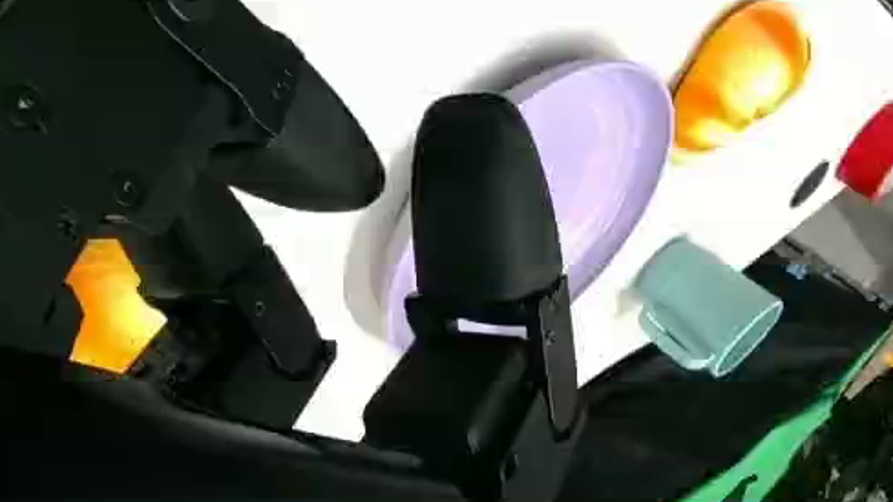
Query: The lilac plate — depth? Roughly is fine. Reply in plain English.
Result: Somewhere near 16 inches.
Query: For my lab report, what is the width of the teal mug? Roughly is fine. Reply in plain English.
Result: About 5 inches, judging by the image.
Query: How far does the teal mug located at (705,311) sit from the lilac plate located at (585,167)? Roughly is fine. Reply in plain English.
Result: approx 8 inches
